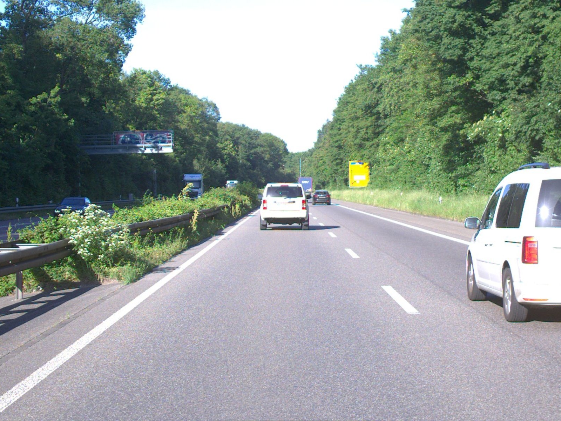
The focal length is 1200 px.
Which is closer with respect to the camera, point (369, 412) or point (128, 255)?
point (369, 412)

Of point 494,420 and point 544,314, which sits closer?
point 494,420

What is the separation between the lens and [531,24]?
2212 inches

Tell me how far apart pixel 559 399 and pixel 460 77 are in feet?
194

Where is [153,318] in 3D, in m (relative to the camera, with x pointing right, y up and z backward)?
(-1.49, -1.26, -14.08)

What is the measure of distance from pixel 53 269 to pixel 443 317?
833 centimetres

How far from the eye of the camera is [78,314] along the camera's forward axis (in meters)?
14.2

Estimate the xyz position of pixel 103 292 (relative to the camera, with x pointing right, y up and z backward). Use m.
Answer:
(-2.60, -1.20, -17.66)

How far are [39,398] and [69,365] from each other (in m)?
1.62

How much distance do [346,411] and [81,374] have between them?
8.38ft

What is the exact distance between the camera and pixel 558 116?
49.7 m

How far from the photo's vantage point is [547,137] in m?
54.3

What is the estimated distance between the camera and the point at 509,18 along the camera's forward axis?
66839mm

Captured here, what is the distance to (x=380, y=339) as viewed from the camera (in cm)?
1220

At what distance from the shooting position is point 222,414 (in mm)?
8148

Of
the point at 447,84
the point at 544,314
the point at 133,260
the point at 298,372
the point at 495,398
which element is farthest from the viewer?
the point at 447,84

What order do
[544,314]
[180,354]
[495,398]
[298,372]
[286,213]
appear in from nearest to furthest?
[495,398], [298,372], [180,354], [544,314], [286,213]

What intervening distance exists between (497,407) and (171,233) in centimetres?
2292

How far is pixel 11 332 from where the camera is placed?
13204 mm

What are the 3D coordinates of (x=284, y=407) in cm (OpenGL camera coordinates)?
(3, -137, -841)

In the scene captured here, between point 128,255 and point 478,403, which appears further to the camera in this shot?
point 128,255

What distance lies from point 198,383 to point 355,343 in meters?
2.72

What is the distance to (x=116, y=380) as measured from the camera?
953 centimetres
